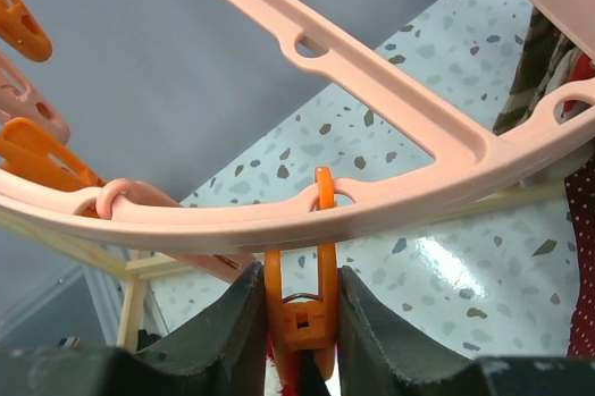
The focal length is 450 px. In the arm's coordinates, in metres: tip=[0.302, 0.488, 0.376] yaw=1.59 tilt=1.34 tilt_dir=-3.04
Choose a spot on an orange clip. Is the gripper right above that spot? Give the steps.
Orange clip: pixel (300, 326)
Going straight down, the gripper lands at: (302, 273)
Gap right in the picture ≈ 0.006 m
Gap up in the picture ≈ -0.021 m
Picture right, in the arm's axes = (cos(yaw), sin(yaw)) = (cos(1.59), sin(1.59)) = (-0.019, 1.000)
Picture up, in the arm's axes = (-sin(yaw), cos(yaw)) = (-1.000, -0.019)
Move = gap right × picture right + gap up × picture up = 0.006 × (-0.019, 1.000) + (-0.021) × (-1.000, -0.019) = (0.021, 0.006) m
Target = tip + move = (0.302, 0.488) + (0.021, 0.006) = (0.323, 0.494) m
Length of the move = √(0.021² + 0.006²) = 0.022 m
Lined up (within 0.02 m)? 0.022 ≥ 0.02, so no
